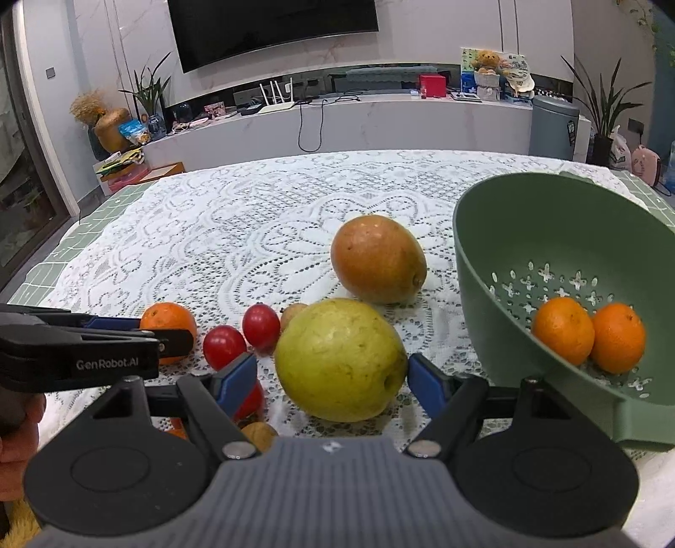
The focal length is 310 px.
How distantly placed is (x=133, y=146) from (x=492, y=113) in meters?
2.327

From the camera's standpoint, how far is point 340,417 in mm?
123

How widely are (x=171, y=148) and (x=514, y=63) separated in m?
2.152

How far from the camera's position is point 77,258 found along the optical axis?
375mm

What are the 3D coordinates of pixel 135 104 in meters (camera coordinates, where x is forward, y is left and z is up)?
(1.728, 1.469, 1.342)

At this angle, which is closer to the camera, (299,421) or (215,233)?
(299,421)

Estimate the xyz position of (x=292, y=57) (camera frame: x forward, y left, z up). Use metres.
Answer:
(1.481, 0.235, 1.318)

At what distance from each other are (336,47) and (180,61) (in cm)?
99.6

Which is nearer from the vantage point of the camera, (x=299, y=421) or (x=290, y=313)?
(x=299, y=421)

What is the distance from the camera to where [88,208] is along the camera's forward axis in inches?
78.46

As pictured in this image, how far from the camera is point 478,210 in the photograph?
0.610 ft

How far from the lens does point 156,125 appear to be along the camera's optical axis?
1.757 m

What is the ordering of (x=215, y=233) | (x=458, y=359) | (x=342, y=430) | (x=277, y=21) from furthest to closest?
(x=277, y=21) > (x=215, y=233) > (x=458, y=359) > (x=342, y=430)

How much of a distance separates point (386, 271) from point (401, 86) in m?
1.817

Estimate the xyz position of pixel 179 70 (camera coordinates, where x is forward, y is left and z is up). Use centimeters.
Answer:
(157.2, 102.4, 143.2)

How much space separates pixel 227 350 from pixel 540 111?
5.288 ft

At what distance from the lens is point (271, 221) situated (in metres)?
0.352

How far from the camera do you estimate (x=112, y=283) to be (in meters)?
0.312

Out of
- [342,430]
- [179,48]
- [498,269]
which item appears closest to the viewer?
[342,430]

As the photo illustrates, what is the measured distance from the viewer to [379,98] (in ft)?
4.715

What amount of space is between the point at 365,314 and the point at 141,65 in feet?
8.198

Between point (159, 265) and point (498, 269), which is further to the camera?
point (159, 265)

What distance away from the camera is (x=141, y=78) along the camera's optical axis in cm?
158.6
